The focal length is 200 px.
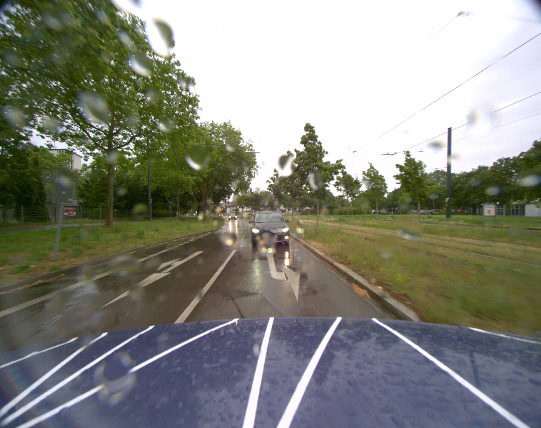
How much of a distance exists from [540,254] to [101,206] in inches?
1303

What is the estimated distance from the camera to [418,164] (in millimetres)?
15798

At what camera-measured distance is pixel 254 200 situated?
148 ft

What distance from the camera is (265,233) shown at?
868 cm

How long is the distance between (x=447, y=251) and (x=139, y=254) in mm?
12867

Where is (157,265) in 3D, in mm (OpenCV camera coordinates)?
(-3865, 1763, 6811)

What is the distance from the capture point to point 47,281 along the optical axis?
5333 millimetres

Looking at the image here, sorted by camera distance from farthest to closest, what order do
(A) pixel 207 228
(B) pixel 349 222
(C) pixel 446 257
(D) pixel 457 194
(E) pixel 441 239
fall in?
(D) pixel 457 194 → (B) pixel 349 222 → (A) pixel 207 228 → (E) pixel 441 239 → (C) pixel 446 257

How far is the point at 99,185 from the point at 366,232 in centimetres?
3086

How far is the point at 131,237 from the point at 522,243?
60.1ft

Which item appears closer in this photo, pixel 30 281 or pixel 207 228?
pixel 30 281

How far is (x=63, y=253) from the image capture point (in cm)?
729

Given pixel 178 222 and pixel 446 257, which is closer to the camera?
pixel 446 257

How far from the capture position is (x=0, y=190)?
1486 centimetres

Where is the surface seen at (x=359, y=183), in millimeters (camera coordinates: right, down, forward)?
(11914, -4069, 26628)

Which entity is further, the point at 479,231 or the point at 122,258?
the point at 479,231

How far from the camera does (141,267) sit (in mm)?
6620

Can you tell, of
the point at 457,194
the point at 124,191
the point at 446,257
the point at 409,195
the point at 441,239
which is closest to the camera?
the point at 446,257

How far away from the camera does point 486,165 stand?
120 feet

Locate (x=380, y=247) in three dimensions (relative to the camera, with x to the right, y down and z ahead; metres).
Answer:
(4.29, 1.30, 7.76)

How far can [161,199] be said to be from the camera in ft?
130

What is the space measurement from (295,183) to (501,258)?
13295 millimetres

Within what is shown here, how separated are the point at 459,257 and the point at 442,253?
2.07 feet
